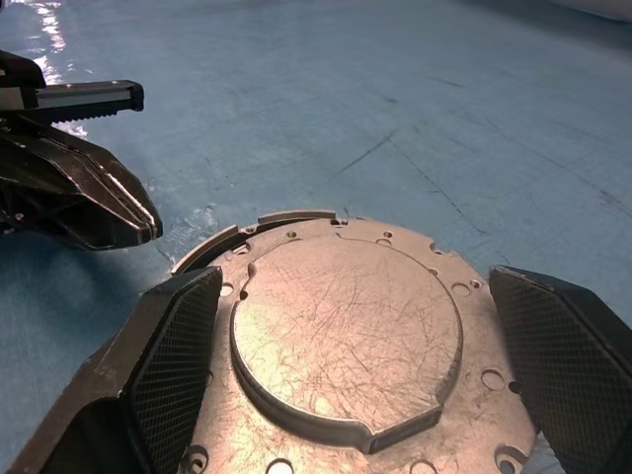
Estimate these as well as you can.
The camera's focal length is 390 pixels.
Tell me which of the lid located at (348, 331) and the spot at pixel (353, 233) sits nearer to the lens. Answer in a sentence.
Answer:
When the lid located at (348, 331) and the spot at pixel (353, 233) are compared by distance to the camera, the closer is the lid located at (348, 331).
how much further is the spot at pixel (580, 144) than the spot at pixel (463, 199) from the cam
Roughly is fine. Answer in a sentence.
Answer:
Along the viewing axis, the spot at pixel (580, 144) lies beyond the spot at pixel (463, 199) by 0.05m.
Guess how far the spot at pixel (177, 181) is from the lens. Roughly is fine. Answer in a sentence.
Answer:
The estimated depth of the spot at pixel (177, 181) from the camera is 0.21m.
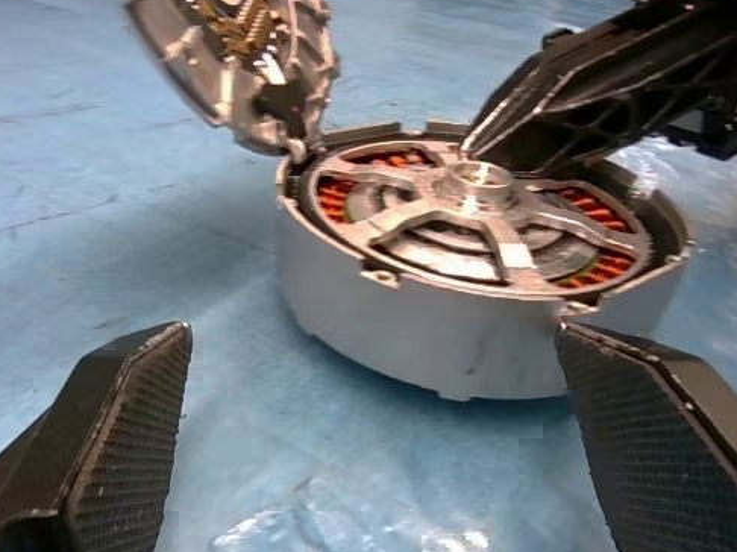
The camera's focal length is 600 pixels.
Tell me which of the spot at pixel (105, 461) and the spot at pixel (528, 76) sits nearer to the lens. Answer in a sentence.
Answer:
When the spot at pixel (105, 461) and the spot at pixel (528, 76) are compared by distance to the camera, the closer is the spot at pixel (105, 461).
how much further is the spot at pixel (116, 222) than the housing wall located at (446, 329) from the cam
Roughly is fine. Answer in a sentence.
Answer:
Along the viewing axis, the spot at pixel (116, 222) lies beyond the housing wall located at (446, 329) by 0.06m.
Guess how far the spot at pixel (254, 235) is from the lens. Roughly is fine. Answer in a sentence.
Answer:
The estimated depth of the spot at pixel (254, 235) from the camera is 0.18m.
